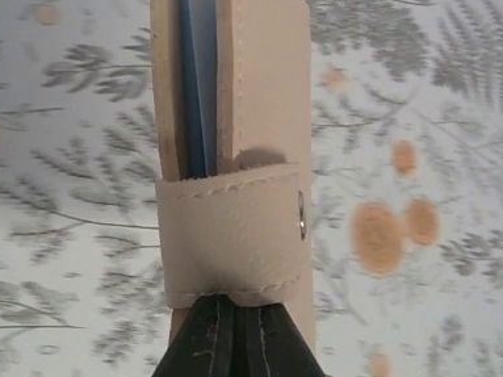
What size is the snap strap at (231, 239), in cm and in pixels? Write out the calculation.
Physical size ≈ 2.3 cm
Opposite edges: (161, 247), (303, 231)
Apparent size = sqrt((303 - 161)^2 + (247 - 231)^2) = 143 px
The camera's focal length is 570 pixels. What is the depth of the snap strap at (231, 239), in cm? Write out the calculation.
Distance from the camera = focal length * physical size / apparent size = 570 * 2.3 / 143 = 9.2 cm
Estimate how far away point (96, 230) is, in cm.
22.8
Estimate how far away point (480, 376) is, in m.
0.33
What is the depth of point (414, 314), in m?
0.32
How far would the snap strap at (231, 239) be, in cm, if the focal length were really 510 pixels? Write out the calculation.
Distance from the camera = focal length * physical size / apparent size = 510 * 2.3 / 143 = 8.2 cm
